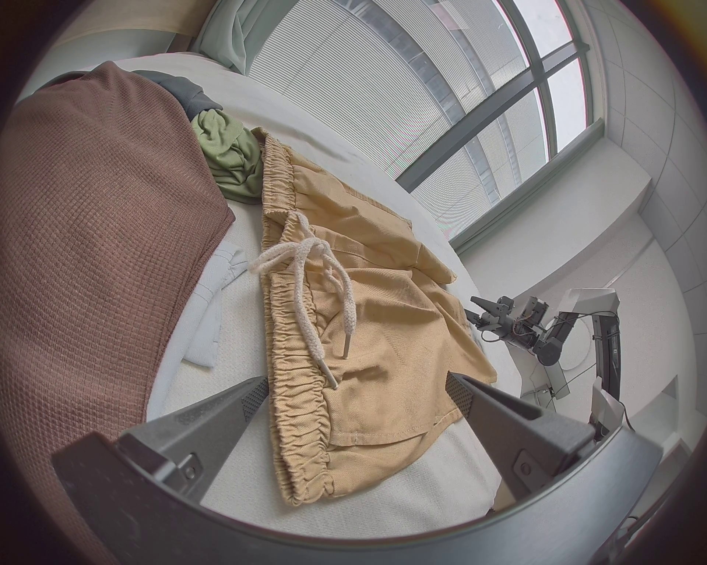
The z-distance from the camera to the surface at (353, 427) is 101 millimetres.
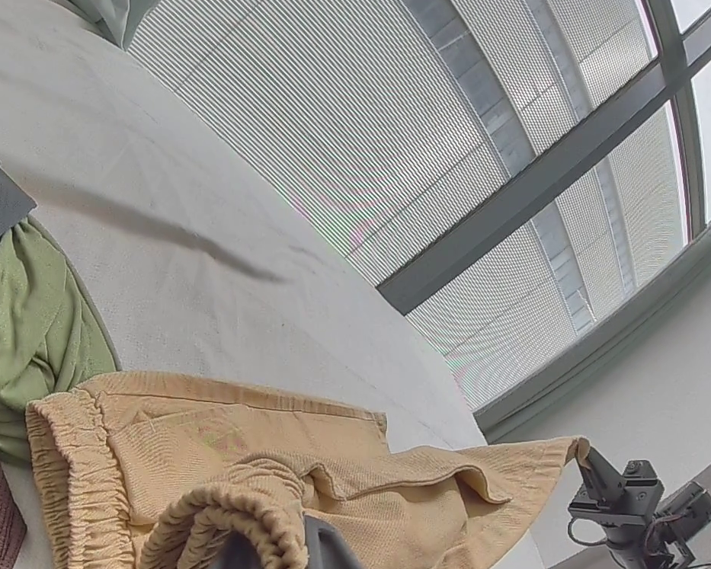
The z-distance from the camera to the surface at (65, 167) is 295 millimetres.
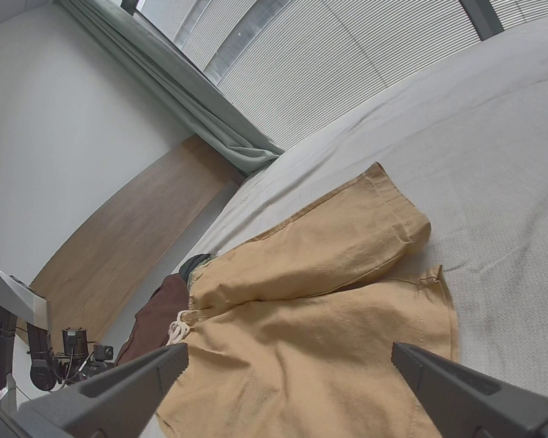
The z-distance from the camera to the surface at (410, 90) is 571 millimetres.
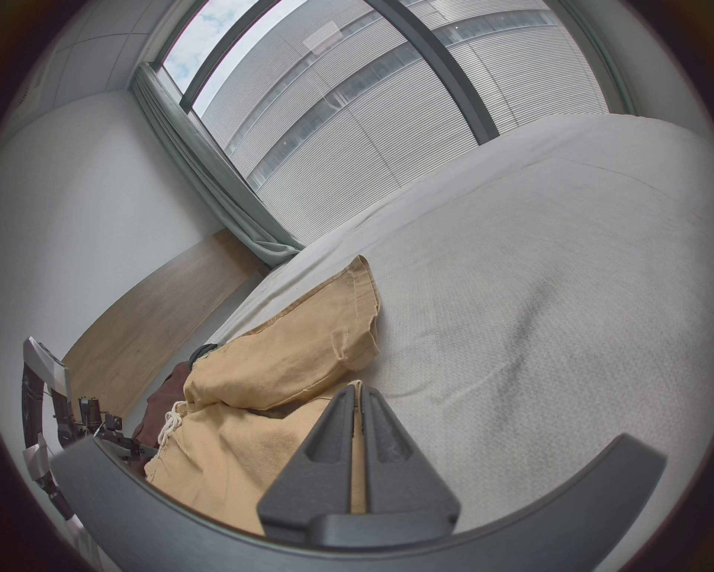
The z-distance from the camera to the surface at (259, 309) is 534 millimetres.
